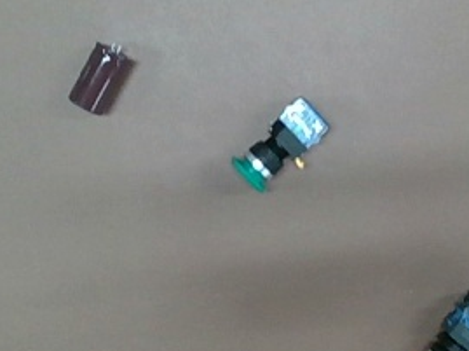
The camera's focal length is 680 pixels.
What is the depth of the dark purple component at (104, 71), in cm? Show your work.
Real span ≈ 5.5 cm
Edge pixels: (87, 108), (118, 45)
Span in pixels = sqrt((118 - 87)^2 + (108 - 45)^2) = 70 px
Depth = focal length * real span / span in pixels = 680 * 5.5 / 70 = 53.4 cm
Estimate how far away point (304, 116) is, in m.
0.528
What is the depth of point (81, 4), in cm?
53.8
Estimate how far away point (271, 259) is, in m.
0.570
